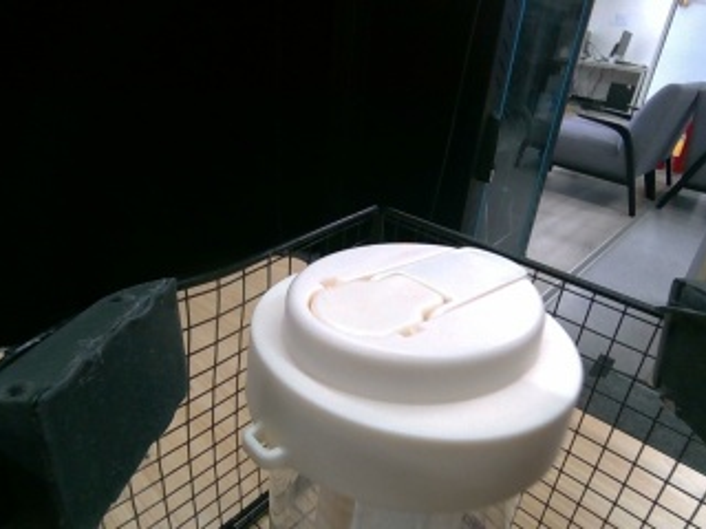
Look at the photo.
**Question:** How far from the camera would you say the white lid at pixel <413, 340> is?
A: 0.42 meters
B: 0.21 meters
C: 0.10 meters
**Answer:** C

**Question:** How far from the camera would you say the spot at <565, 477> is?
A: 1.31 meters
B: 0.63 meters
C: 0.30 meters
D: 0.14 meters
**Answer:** C

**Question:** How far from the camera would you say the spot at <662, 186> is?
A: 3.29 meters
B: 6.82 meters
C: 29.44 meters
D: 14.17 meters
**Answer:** A

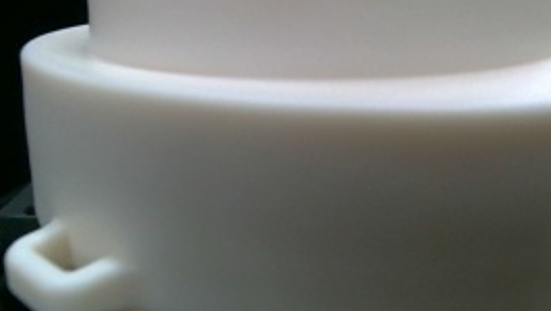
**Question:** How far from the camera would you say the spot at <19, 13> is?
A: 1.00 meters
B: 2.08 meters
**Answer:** A

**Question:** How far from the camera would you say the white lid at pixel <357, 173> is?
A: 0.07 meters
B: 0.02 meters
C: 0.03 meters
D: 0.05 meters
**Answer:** D

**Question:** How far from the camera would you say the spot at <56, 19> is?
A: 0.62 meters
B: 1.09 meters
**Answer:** B

